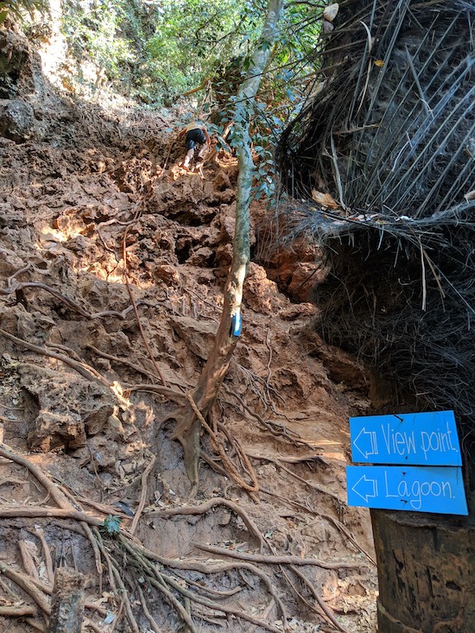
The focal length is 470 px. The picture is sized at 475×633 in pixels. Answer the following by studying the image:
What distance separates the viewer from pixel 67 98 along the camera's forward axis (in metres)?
8.88

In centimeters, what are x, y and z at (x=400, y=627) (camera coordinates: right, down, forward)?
(55, 106, 160)

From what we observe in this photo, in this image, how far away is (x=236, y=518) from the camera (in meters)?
4.47

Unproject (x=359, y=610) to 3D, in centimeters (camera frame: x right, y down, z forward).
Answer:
(102, 246, 392)

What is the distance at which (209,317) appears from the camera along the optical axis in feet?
22.4

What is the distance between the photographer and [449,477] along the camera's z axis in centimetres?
153

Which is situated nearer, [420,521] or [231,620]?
[420,521]

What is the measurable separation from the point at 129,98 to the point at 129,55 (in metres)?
0.87

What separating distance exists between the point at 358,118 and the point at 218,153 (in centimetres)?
705

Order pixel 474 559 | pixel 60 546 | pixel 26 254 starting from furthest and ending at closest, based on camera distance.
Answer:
pixel 26 254 → pixel 60 546 → pixel 474 559

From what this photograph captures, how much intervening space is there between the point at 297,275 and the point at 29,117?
5364 millimetres

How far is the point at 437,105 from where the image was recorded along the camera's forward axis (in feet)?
5.70

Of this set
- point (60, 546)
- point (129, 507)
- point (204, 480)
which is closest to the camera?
point (60, 546)

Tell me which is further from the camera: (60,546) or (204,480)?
(204,480)

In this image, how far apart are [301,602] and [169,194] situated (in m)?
6.24

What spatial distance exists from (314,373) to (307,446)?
4.76ft

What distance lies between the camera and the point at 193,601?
3.42 metres

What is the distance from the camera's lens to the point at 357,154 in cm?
182

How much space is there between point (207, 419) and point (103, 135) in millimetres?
6294

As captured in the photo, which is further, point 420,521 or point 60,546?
point 60,546

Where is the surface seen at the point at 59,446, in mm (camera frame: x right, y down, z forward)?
(-1633, 1194, 4297)

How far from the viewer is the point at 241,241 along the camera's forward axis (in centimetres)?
517

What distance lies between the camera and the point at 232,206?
7863 millimetres
